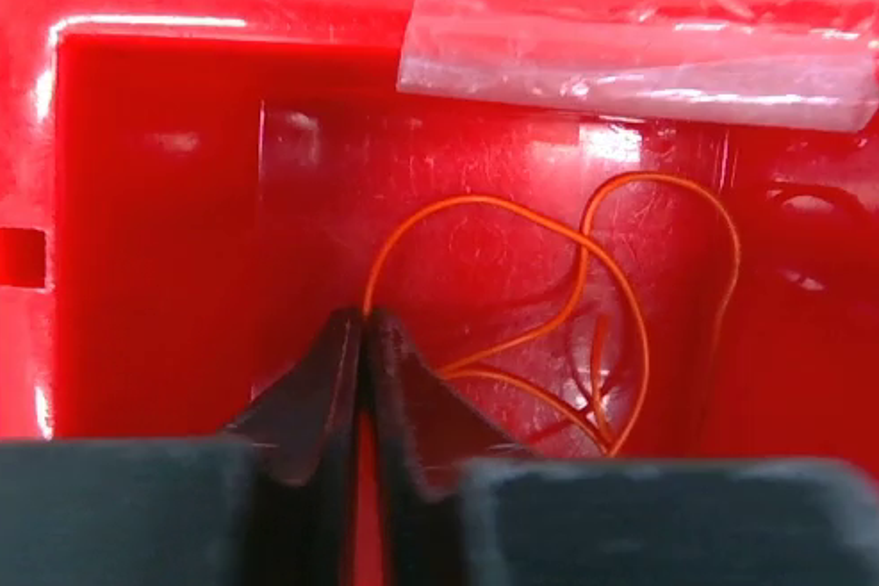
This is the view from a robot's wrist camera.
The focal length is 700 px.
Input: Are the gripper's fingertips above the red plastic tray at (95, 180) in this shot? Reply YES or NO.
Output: NO
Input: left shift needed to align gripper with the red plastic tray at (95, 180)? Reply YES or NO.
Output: YES
